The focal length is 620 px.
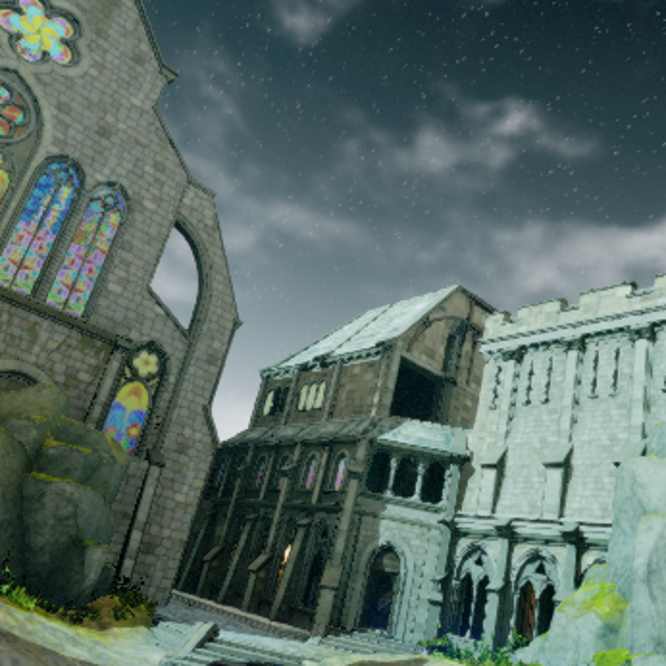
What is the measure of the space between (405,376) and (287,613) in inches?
901

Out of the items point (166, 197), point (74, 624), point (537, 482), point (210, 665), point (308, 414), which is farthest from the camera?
point (308, 414)

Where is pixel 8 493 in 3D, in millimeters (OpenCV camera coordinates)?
(-10585, 5393, 21416)

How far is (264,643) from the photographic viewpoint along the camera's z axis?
21.8m

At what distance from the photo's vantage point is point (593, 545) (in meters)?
22.2

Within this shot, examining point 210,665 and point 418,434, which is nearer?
point 210,665

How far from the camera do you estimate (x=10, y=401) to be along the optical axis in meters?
24.7

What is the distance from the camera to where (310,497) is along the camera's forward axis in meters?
31.7

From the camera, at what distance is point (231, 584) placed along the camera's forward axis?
32681 mm

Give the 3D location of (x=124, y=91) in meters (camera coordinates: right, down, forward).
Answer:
(-9.97, -11.69, 31.80)

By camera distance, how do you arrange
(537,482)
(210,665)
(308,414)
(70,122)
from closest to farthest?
(210,665) → (537,482) → (70,122) → (308,414)

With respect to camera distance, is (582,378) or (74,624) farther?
(582,378)

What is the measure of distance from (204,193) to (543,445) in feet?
69.8

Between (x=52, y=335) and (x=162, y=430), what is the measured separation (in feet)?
20.7

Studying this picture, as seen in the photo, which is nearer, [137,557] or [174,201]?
[137,557]

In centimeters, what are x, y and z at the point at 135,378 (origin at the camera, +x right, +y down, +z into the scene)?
(-899, 220, 2971)

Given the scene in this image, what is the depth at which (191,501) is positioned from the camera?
30.0 metres

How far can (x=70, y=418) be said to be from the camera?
27391mm

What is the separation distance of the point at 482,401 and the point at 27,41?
3044 cm

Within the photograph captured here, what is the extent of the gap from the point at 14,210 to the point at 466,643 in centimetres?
2635

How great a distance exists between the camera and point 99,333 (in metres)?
28.5

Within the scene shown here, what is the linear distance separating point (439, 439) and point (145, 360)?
1547 cm

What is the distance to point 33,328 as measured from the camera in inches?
1071
